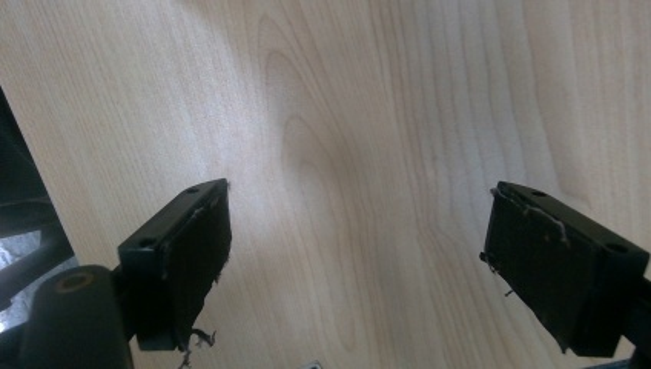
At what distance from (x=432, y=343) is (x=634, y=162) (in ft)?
0.446

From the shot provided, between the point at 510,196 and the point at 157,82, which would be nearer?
the point at 510,196

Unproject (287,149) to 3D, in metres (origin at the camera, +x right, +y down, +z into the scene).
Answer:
(-0.018, -0.016, 0.159)

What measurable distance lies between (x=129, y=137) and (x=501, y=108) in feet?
0.576

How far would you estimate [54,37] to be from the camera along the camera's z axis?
148 millimetres

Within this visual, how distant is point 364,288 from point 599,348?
0.375 ft

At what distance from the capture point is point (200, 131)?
0.157 m

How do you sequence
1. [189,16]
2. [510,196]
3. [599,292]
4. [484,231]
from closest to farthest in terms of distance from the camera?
[599,292] < [510,196] < [189,16] < [484,231]

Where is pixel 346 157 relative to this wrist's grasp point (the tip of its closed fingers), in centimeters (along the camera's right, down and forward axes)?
(0.1, -1.9, 4.8)

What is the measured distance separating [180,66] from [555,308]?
0.530 ft

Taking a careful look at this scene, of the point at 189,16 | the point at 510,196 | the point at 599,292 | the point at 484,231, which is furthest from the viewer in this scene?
the point at 484,231

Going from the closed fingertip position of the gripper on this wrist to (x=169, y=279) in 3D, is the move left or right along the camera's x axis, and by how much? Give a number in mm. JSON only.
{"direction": "left", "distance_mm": 39}

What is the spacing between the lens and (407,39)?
149 millimetres

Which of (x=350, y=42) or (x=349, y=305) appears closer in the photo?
(x=350, y=42)

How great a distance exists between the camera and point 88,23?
0.147 m

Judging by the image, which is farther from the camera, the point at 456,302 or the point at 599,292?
the point at 456,302

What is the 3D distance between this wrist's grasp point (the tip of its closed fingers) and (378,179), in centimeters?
5.4

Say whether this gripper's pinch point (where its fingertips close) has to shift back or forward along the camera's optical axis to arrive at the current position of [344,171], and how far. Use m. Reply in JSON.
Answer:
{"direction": "forward", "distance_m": 0.049}

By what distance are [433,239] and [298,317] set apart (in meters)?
0.082

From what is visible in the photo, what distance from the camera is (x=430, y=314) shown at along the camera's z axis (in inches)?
7.00

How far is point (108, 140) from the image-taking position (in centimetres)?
15.7

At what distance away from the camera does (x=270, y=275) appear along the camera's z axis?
172 millimetres

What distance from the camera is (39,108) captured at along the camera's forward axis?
6.06 inches

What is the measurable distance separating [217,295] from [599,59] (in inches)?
8.54

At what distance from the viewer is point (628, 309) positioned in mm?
64

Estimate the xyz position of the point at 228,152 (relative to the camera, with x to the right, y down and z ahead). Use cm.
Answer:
(-4.6, -1.5, 15.9)

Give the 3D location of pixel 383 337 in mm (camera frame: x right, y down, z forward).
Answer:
(32, 83, 180)
